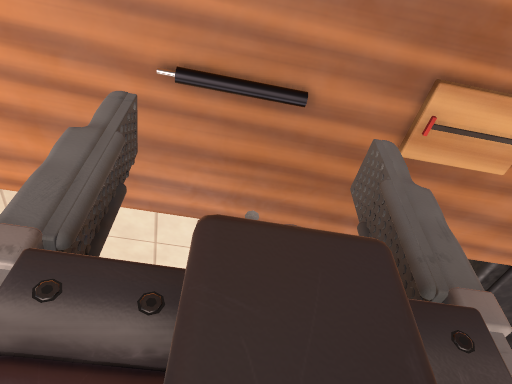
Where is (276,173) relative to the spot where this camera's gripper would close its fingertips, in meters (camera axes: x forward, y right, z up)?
(0.292, 0.026, 0.003)

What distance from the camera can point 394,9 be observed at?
0.328m

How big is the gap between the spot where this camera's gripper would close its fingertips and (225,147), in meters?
0.273

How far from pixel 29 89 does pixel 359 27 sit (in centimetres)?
33.1

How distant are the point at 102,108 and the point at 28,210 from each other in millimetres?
52

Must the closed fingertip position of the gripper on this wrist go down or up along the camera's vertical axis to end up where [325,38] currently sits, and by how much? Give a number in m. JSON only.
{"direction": "up", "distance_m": 0.122}

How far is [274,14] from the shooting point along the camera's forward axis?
332 millimetres

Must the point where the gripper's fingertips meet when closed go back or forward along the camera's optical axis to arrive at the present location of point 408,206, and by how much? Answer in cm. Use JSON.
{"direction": "back", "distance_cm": 3.5}

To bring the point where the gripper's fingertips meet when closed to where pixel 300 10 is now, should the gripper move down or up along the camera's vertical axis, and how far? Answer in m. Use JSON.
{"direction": "up", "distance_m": 0.141}

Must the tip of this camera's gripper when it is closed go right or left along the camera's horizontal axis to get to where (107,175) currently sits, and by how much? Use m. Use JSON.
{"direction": "left", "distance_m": 0.042}

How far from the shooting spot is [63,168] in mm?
102

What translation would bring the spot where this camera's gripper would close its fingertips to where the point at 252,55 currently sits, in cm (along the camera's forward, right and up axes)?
(20.0, -0.2, 11.1)

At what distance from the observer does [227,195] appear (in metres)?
0.473

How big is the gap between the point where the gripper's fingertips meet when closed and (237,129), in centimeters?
25.9

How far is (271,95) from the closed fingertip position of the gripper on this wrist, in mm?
223

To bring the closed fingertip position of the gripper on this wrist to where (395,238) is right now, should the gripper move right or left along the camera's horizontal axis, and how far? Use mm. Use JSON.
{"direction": "right", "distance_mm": 47}

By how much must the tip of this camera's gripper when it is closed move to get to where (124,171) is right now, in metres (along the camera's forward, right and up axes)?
(-0.015, -0.049, -0.012)

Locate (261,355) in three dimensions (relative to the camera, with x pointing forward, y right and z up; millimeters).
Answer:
(41, 1, -18)

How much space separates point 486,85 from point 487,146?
69 mm

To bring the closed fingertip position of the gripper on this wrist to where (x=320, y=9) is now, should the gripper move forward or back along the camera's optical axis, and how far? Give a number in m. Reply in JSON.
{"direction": "forward", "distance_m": 0.172}
